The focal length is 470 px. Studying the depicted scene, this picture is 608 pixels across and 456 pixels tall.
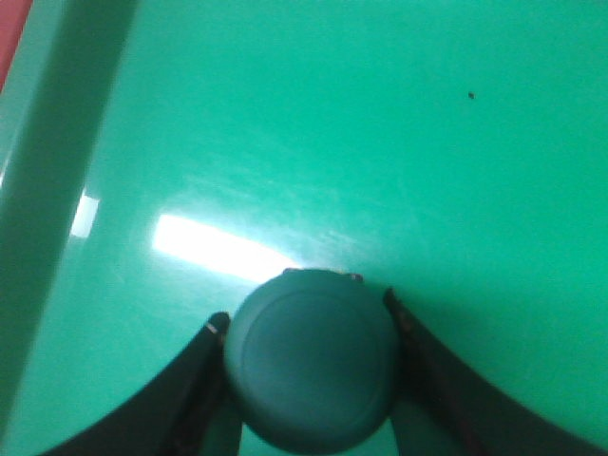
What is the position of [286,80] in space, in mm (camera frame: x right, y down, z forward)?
(-6, -57, 196)

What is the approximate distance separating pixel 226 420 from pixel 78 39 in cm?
16.2

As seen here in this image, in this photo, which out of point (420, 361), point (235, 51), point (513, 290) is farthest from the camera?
point (235, 51)

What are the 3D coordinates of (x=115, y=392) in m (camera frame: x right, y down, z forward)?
(-0.072, 0.068, 0.182)

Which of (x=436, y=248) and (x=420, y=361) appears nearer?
(x=420, y=361)

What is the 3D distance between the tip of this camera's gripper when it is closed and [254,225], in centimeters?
7.9

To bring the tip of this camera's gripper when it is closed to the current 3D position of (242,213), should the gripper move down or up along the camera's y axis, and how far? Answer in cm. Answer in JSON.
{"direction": "up", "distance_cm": 3.3}

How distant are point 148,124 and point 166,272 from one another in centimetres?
6.3

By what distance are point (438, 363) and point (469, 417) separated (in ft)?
0.053

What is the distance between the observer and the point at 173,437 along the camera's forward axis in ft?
0.217

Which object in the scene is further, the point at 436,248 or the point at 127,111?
the point at 127,111

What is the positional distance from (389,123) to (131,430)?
0.150m

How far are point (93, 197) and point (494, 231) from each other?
16.1cm

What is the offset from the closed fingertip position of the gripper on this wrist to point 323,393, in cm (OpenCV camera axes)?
(0.1, 0.2, -2.5)

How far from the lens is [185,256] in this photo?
0.188 meters

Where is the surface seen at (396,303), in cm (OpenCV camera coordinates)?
(2.3, 2.1, 11.4)

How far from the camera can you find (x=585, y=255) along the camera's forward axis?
170mm

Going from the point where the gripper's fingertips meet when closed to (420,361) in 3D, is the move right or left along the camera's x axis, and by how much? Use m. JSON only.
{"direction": "right", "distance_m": 0.019}

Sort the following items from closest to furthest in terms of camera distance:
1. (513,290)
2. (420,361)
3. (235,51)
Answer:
(420,361) < (513,290) < (235,51)

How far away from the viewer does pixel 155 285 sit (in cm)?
18.8

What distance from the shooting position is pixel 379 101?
0.621 feet

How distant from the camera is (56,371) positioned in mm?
185

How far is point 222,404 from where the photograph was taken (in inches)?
3.76

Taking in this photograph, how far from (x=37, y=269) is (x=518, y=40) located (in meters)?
0.210

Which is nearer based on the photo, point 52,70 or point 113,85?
point 52,70

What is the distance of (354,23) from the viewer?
0.644 ft

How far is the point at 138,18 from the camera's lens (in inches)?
8.20
